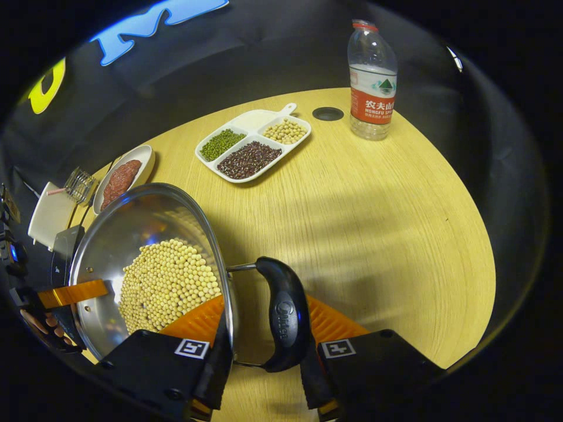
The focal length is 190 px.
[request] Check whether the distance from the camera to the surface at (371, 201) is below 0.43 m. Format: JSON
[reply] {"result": true}
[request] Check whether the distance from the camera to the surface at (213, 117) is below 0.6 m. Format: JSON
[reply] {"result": true}
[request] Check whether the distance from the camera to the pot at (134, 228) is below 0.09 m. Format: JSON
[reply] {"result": false}
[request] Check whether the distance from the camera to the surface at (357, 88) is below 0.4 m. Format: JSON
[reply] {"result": true}
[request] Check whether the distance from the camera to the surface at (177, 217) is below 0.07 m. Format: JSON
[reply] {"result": false}
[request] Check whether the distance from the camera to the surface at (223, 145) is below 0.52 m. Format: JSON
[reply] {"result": true}
